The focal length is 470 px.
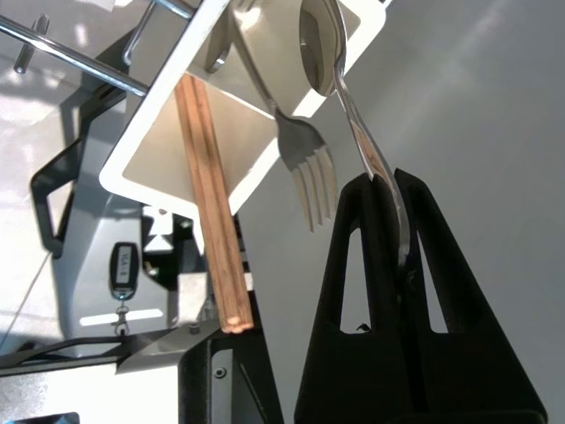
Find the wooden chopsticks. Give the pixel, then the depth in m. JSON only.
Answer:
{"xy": [214, 208], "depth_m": 0.260}

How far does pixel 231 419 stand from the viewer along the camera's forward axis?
0.43 meters

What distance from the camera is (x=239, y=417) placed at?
0.43 m

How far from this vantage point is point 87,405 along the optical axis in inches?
15.98

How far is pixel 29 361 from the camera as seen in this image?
405 millimetres

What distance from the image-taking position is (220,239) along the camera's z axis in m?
0.25

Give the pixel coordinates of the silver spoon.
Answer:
(321, 42)

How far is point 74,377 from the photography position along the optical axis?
401 millimetres

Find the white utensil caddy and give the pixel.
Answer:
(141,135)

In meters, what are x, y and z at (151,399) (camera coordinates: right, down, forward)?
(-0.109, 0.159, 0.410)

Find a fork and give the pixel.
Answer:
[298,144]

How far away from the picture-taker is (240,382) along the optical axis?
43.0 centimetres

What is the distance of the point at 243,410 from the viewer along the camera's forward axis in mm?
430

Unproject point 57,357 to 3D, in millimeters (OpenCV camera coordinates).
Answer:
(-183, 120, 409)
